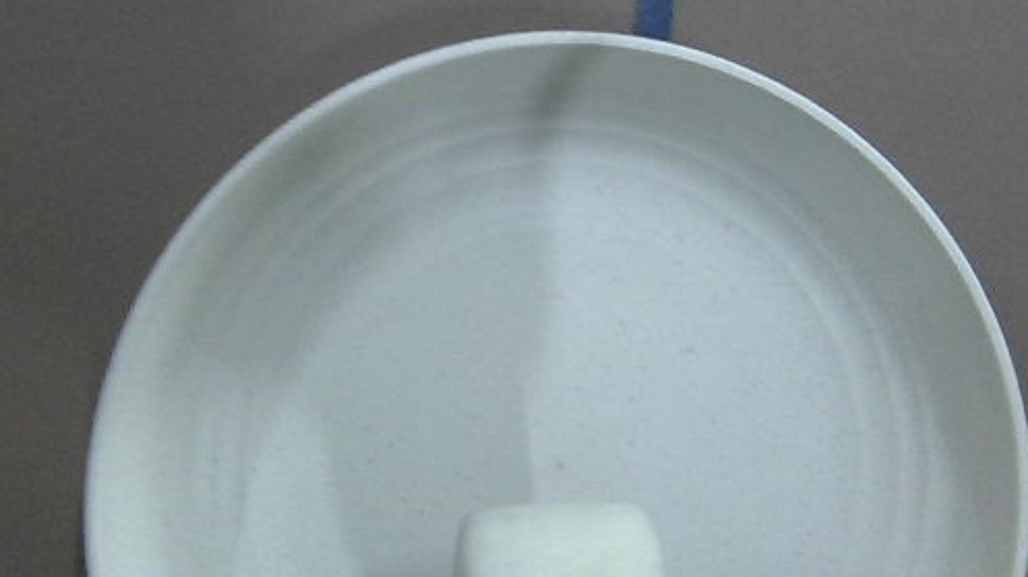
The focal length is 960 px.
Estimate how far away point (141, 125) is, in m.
0.236
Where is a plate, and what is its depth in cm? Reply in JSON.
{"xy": [538, 265], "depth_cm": 23.4}
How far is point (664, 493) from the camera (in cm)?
23.0
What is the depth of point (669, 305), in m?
0.233
